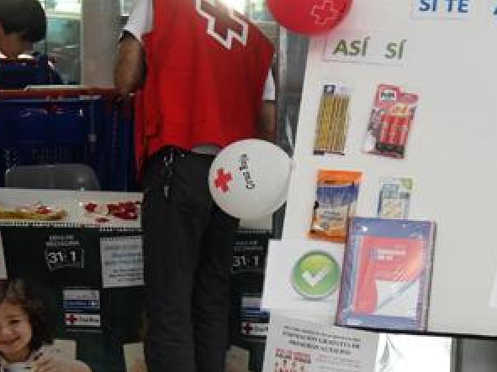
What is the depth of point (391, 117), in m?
2.338
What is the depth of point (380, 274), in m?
2.252
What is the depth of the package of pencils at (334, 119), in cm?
235.4
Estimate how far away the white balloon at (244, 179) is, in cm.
236.1
